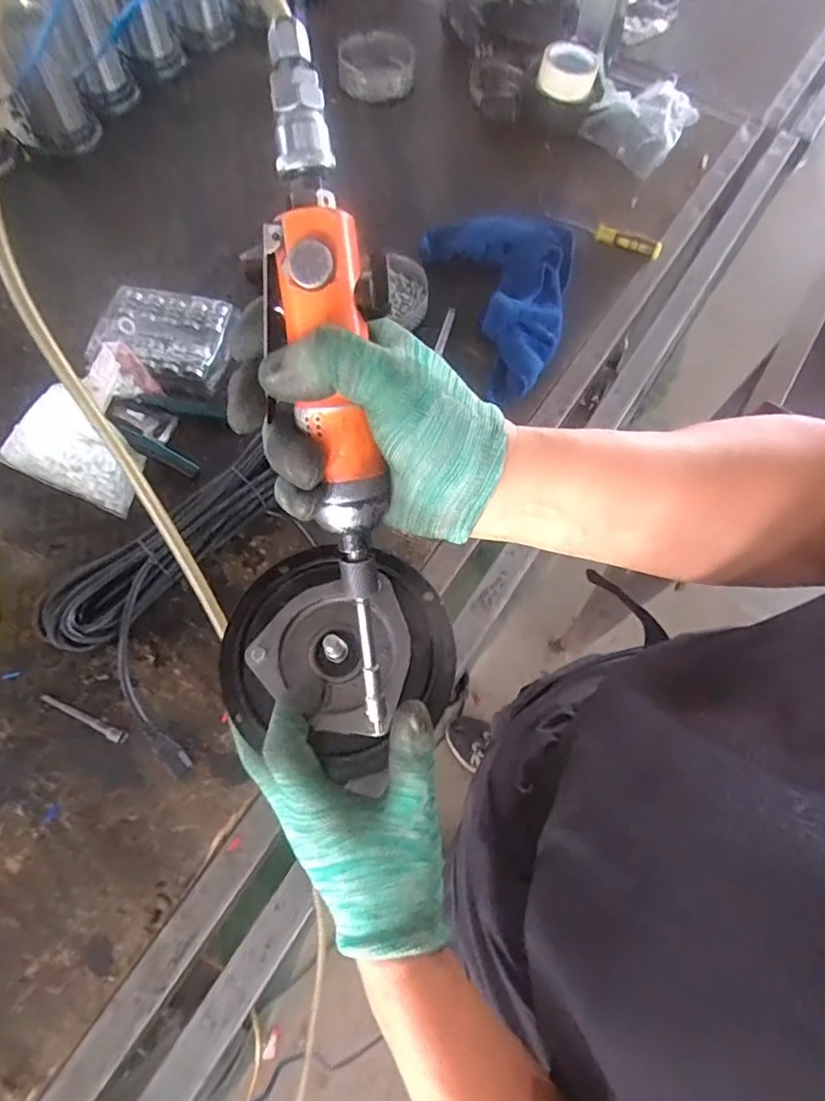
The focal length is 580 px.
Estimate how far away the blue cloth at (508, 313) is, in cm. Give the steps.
Edges: (501, 214), (501, 407)
Real size ≈ 27.7 cm
Apparent size = 407 − 214 = 193 px
Distance from the camera = focal length × real size / apparent size = 580 × 27.7 / 193 = 83.2 cm
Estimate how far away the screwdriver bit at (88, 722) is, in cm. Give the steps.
Edges: (39, 698), (125, 740)
Real size ≈ 9.5 cm
Apparent size = √((125 − 39)² + (740 − 698)²) = 96 px
Distance from the camera = focal length × real size / apparent size = 580 × 9.5 / 96 = 57.4 cm
